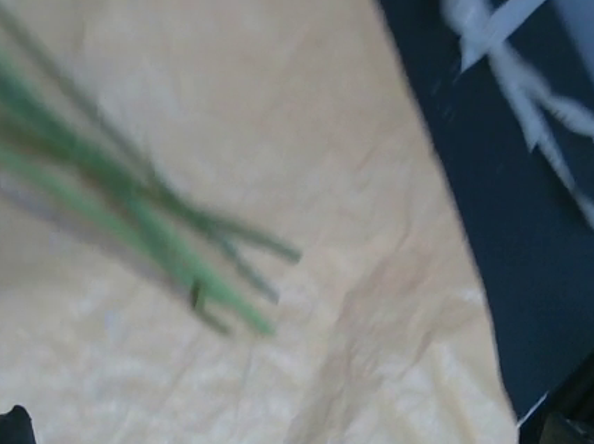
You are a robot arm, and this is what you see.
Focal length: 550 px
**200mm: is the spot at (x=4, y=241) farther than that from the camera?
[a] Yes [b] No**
[a]

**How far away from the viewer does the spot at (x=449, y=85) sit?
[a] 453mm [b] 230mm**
[a]

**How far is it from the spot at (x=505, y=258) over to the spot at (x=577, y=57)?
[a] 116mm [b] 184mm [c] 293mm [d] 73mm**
[c]

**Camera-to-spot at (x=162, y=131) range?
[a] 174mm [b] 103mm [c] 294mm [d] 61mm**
[c]

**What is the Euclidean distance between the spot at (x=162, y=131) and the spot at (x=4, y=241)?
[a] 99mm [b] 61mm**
[a]

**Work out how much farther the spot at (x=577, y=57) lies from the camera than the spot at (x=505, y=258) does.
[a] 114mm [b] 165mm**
[b]

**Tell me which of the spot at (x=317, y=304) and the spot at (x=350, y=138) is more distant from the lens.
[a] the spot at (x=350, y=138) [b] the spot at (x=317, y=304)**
[a]

